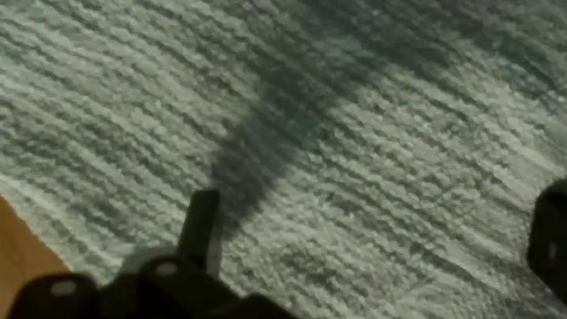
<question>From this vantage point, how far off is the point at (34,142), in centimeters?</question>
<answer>around 17.1 cm</answer>
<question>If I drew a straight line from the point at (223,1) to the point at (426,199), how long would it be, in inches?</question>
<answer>around 3.1 in</answer>
